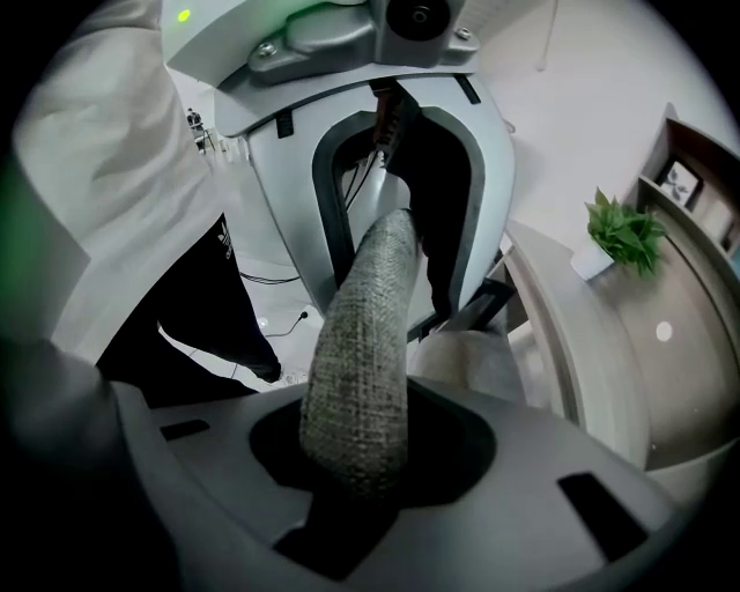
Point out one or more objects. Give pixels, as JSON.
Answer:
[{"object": "potted plant", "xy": [624, 230]}]

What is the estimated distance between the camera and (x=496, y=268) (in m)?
0.42

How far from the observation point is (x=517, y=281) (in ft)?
1.06

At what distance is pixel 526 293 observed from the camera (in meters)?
0.29
